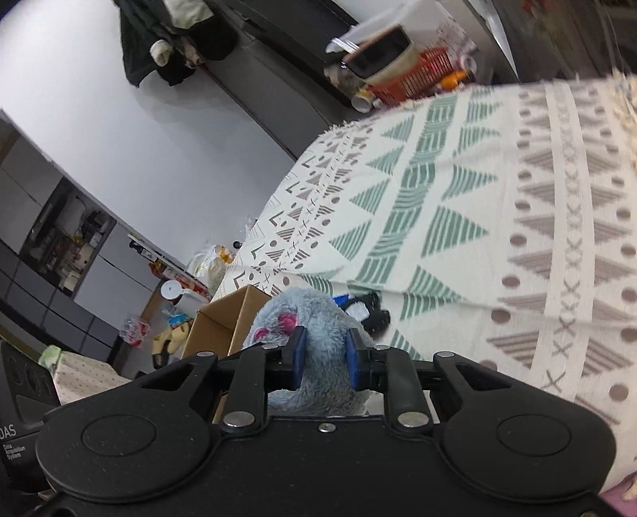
depth check: the box at (227,322) beyond the point at (345,162)? -> No.
Of the plush at (315,318) and the point at (194,230), which is a longer way from the camera? -> point at (194,230)
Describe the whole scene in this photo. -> The view is tilted and looks over a black gripper toward a surface covered by a cream cloth with green and grey-brown geometric patterns. A fluffy blue-grey plush sits between the gripper's jaws, next to an open cardboard box. Behind them are a white wall, dark clothing hanging up, and a cluttered area with assorted household items.
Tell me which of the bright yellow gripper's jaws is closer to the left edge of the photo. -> The gripper is black rather than bright yellow, and its left jaw is the one closer to that edge.
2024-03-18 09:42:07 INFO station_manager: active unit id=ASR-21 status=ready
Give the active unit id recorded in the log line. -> The active unit id is ASR-21.
How much is the distance from the plush at (315,318) to the box at (227,322), in inches? -> 14.1
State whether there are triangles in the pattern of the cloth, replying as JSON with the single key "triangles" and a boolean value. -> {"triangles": true}
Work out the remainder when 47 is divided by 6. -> The remainder is 5.
